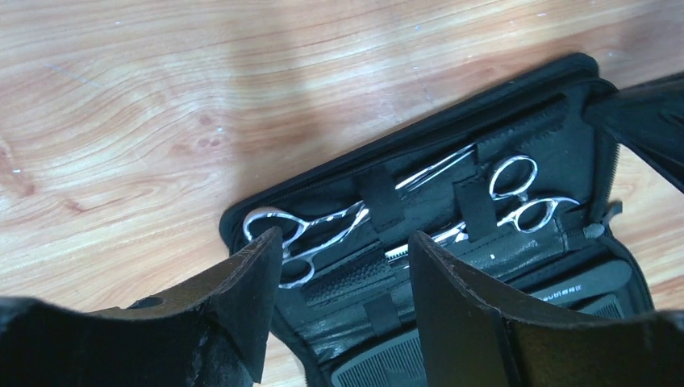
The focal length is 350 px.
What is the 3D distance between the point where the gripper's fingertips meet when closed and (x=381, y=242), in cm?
5.5

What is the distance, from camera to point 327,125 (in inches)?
6.86

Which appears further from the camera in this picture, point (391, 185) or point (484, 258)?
point (484, 258)

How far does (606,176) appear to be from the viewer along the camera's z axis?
204mm

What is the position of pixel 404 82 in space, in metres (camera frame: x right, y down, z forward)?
(0.028, -0.056, 0.172)

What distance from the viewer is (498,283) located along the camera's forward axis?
0.091 m

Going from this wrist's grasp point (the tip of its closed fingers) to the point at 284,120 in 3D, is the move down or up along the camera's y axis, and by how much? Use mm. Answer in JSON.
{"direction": "up", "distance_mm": 55}

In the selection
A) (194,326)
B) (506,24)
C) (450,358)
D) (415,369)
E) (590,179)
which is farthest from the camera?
(415,369)

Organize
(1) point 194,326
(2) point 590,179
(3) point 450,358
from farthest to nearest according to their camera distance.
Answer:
(2) point 590,179
(3) point 450,358
(1) point 194,326

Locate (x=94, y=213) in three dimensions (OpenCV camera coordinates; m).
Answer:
(-0.126, 0.008, 0.171)

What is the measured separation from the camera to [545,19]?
0.563ft

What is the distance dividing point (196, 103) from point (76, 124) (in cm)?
5.3

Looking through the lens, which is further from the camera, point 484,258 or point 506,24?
point 484,258

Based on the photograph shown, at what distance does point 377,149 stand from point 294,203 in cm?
5.1

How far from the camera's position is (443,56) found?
0.170m

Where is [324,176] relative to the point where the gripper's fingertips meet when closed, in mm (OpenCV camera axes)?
(-11, -28, 31)

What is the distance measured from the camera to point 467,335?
0.258 ft

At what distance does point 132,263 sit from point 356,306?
12.9 cm

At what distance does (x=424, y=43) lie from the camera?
0.166 meters

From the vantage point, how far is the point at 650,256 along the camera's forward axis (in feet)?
0.848

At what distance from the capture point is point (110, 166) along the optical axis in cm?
16.3

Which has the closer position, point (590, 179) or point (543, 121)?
point (543, 121)

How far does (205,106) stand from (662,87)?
0.209 metres

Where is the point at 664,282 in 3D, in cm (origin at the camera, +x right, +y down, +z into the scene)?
(25.0, 6.8, 27.3)

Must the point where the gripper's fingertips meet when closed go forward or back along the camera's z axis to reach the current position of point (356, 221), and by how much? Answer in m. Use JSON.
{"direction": "forward", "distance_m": 0.040}

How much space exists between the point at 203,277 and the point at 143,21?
116 millimetres

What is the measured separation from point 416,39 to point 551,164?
0.344ft
